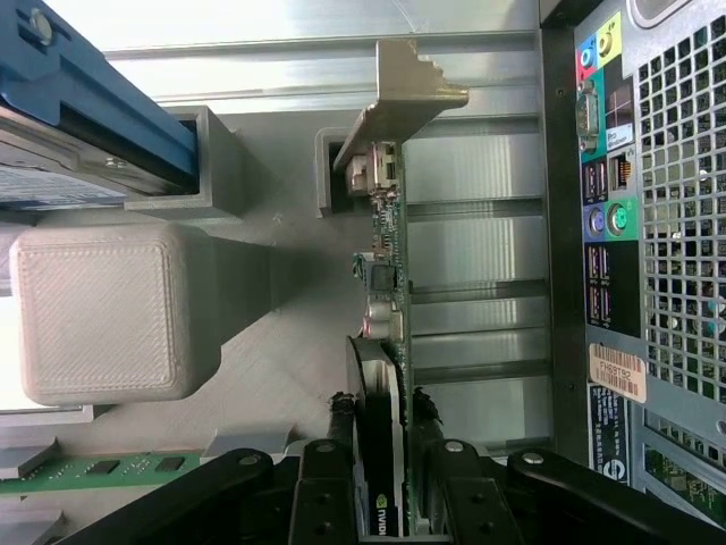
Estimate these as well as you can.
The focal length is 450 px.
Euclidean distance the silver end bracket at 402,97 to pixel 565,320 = 150 millimeters.
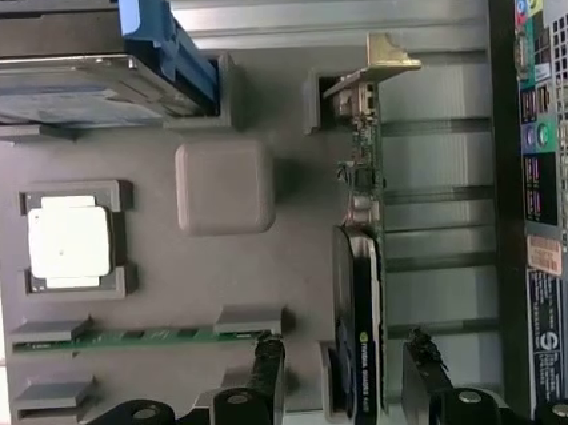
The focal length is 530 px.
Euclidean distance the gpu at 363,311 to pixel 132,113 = 139 millimeters.
